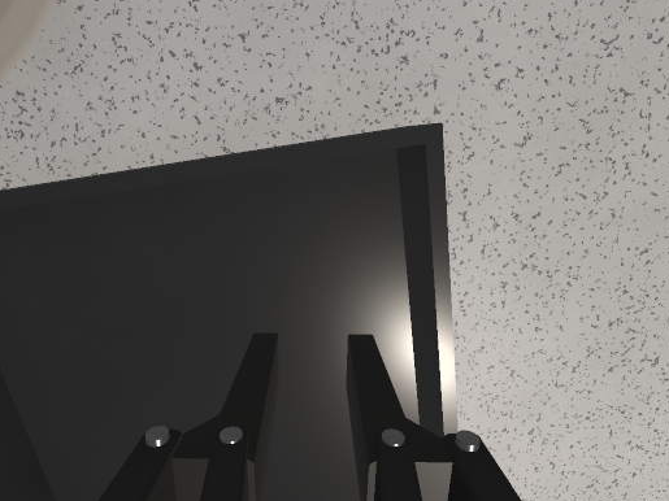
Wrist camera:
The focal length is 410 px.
distance camera to the spot at x=530, y=340: 9.9 inches
camera-to-bin @ x=165, y=335 distance: 9.2 inches
direct distance the bin @ x=165, y=335–the spot at x=524, y=321: 8.2 inches
farther of the spot at x=524, y=321 and the spot at x=99, y=112: the spot at x=524, y=321
sensor-to-spot at x=598, y=147 distance: 8.8 inches
